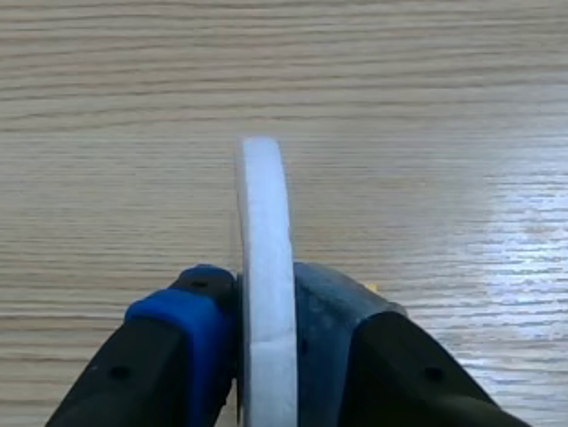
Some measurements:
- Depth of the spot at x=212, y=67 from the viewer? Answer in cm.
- The spot at x=212, y=67 sits 24 cm from the camera.
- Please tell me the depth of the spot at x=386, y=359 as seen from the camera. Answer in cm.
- Looking through the camera, the spot at x=386, y=359 is about 9 cm away.
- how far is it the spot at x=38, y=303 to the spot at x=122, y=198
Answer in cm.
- As the crow flies, the spot at x=38, y=303 to the spot at x=122, y=198 is 4 cm.
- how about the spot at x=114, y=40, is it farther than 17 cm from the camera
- yes
